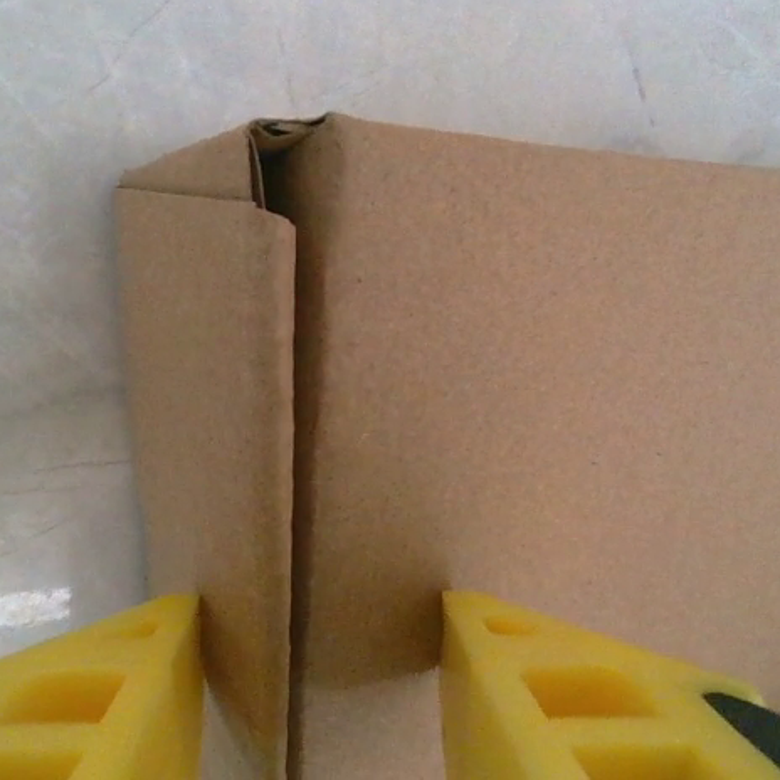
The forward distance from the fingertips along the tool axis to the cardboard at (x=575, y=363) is 2.9 cm.
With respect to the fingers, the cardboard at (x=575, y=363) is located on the right.
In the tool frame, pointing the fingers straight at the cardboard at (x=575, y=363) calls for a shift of 4.2 cm to the right and 2.8 cm up.
